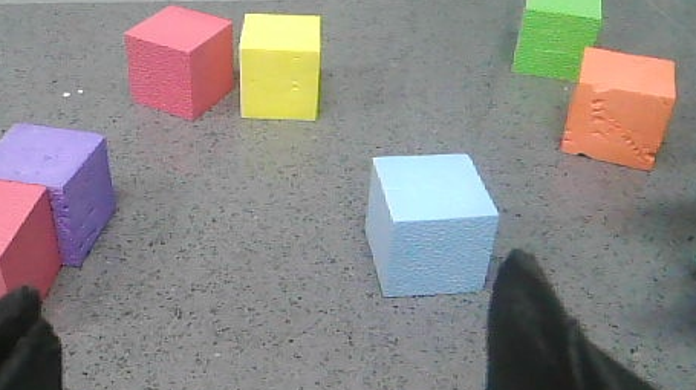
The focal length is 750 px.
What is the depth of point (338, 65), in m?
0.666
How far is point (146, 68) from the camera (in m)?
0.579
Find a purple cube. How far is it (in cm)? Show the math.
Position in the image: (57, 159)
Edges: (9, 130), (105, 220)
Size in the image = sqrt((105 - 9)^2 + (220 - 130)^2) = 132 px
Actual size: about 7.9 cm
Distance = focal length * actual size / size in the image = 750 * 7.9 / 132 = 44.9 cm
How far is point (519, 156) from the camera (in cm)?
55.6
